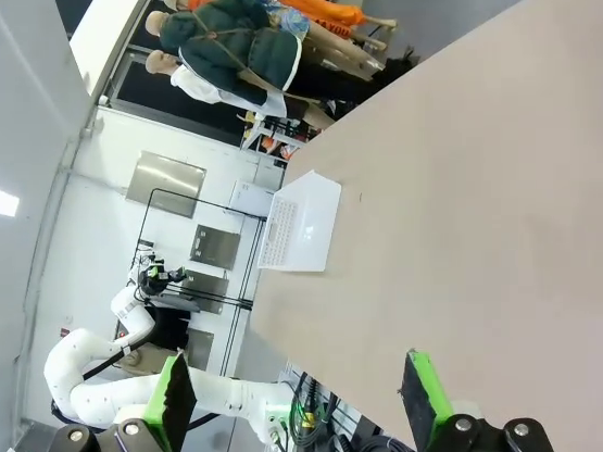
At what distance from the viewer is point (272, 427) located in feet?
3.278

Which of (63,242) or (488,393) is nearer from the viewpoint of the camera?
(488,393)

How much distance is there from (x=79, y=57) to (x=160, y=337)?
310.2cm

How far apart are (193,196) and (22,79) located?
2306 mm

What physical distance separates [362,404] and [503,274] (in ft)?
0.971

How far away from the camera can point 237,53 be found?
1931 mm

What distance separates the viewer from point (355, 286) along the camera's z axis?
66.6 centimetres

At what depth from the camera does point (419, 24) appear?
238.4cm

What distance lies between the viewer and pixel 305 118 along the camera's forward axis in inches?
102.04

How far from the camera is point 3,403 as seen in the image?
2.960m

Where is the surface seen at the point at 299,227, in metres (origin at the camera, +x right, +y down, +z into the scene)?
(-0.005, 0.004, 1.011)

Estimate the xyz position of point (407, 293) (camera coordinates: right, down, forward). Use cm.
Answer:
(14.6, 9.2, 52.4)

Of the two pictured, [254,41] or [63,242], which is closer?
[254,41]

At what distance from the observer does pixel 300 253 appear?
94.7 cm

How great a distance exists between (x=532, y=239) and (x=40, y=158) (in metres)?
3.642

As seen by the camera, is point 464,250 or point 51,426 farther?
point 51,426

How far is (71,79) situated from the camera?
2924 mm

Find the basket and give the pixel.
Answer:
[294,227]
